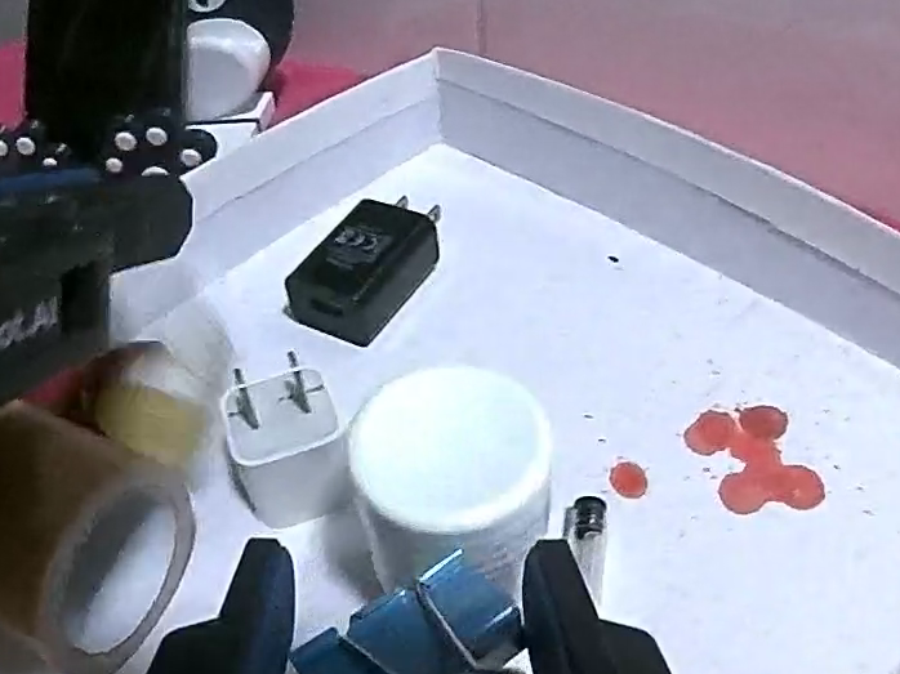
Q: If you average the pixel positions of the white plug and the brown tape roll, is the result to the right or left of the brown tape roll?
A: right
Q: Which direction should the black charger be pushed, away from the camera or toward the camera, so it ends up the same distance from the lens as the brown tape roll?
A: toward the camera
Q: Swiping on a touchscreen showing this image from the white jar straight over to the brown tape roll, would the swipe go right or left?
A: left
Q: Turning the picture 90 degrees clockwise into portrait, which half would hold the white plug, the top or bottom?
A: top
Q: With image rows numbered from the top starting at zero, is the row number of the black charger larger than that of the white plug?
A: no
